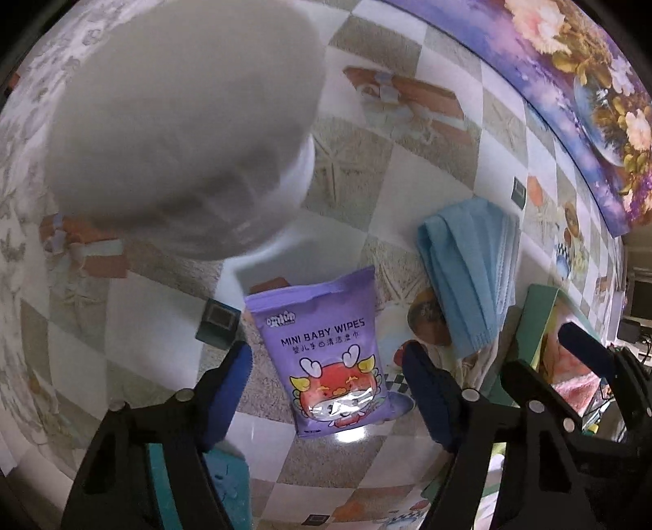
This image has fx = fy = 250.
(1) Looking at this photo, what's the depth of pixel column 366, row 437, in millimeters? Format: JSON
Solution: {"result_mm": 142}
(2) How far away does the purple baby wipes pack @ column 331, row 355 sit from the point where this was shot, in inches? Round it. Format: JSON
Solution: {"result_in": 5}
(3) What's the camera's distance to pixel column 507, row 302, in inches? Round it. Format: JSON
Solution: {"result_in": 6}
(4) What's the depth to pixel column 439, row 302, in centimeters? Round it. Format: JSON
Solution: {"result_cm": 14}
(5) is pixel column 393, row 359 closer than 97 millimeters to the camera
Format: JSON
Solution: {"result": false}
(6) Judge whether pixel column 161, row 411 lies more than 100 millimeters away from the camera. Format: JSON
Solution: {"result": false}
